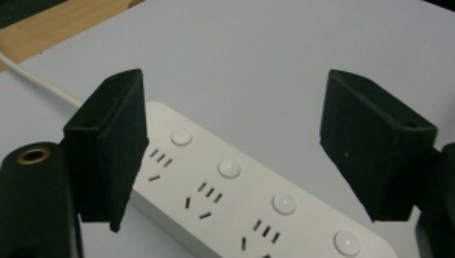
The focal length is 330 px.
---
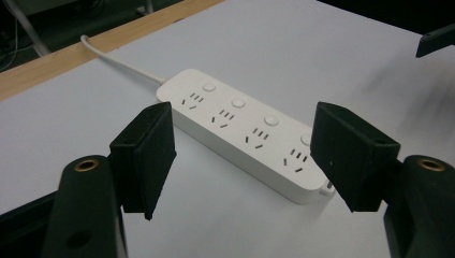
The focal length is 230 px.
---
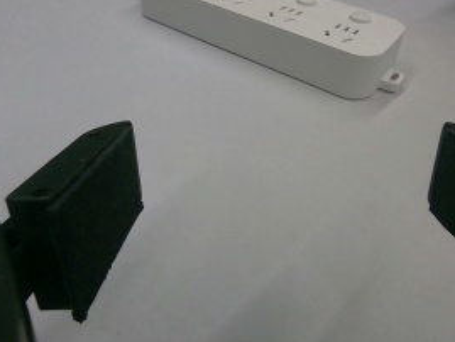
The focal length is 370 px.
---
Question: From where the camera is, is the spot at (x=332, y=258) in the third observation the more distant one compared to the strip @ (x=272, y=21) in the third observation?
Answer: no

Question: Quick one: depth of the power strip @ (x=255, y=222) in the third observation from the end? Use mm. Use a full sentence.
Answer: The estimated depth of the power strip @ (x=255, y=222) in the third observation from the end from the camera is 205mm.

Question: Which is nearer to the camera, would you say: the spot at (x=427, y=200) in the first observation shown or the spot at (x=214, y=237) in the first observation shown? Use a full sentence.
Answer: Weighing the spot at (x=427, y=200) in the first observation shown against the spot at (x=214, y=237) in the first observation shown for camera distance, the nearer is the spot at (x=427, y=200) in the first observation shown.

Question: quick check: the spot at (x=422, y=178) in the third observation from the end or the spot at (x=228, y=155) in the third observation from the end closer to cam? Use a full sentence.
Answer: Of the spot at (x=422, y=178) in the third observation from the end and the spot at (x=228, y=155) in the third observation from the end, the shallower in depth is the spot at (x=422, y=178) in the third observation from the end.

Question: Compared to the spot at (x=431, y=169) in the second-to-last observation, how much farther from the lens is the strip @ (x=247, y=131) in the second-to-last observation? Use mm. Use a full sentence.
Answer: With the spot at (x=431, y=169) in the second-to-last observation set to zero depth, the strip @ (x=247, y=131) in the second-to-last observation sits at 167mm.

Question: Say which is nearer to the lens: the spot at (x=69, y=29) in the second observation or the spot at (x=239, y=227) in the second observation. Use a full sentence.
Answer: Between the spot at (x=69, y=29) in the second observation and the spot at (x=239, y=227) in the second observation, the one more in the foreground is the spot at (x=239, y=227) in the second observation.

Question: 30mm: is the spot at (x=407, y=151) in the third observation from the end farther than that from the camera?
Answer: yes

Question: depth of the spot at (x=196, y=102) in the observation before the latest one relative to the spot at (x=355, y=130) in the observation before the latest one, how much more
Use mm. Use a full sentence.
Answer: Compared with the spot at (x=355, y=130) in the observation before the latest one, the spot at (x=196, y=102) in the observation before the latest one is farther from the lens by 178mm.

